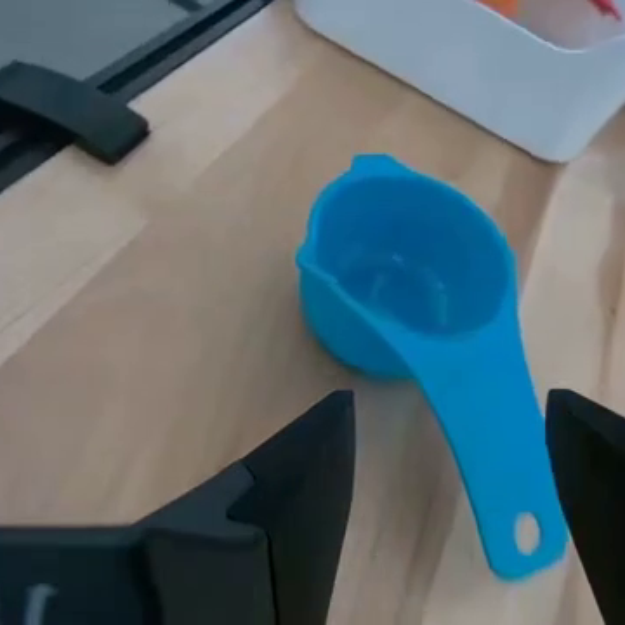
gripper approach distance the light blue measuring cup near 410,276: 108 mm
